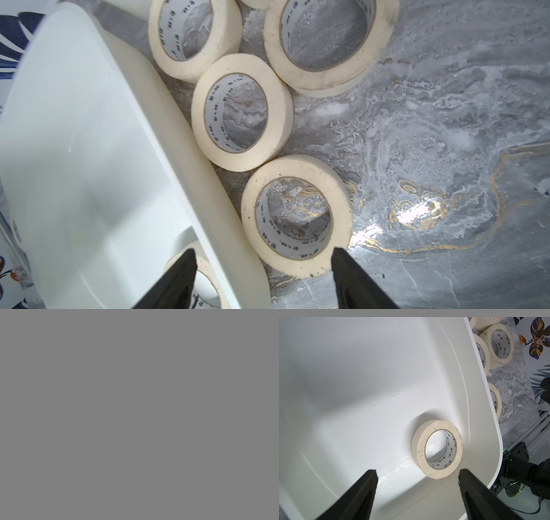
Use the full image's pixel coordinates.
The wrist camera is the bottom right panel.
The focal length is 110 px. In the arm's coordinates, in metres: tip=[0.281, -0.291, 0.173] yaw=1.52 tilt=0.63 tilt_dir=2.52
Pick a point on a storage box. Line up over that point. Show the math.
Storage box: pixel (363, 387)
Spot straight below the gripper: (391, 441)
Error right in the image ≈ -0.053 m
Error up in the image ≈ 0.102 m
Image right, in the arm's axes = (cos(yaw), sin(yaw)) = (cos(1.52), sin(1.52)) = (0.051, 0.999)
Image up, in the arm's axes = (-sin(yaw), cos(yaw)) = (-0.999, 0.051)
Move = error right × image right + error up × image up = -0.053 × (0.051, 0.999) + 0.102 × (-0.999, 0.051) = (-0.105, -0.048) m
New position = tip + move = (0.281, -0.291) + (-0.105, -0.048) = (0.176, -0.339) m
Distance to move = √((-0.105)² + (-0.048)²) = 0.115 m
Already lined up (within 0.02 m)? 0.115 ≥ 0.02, so no
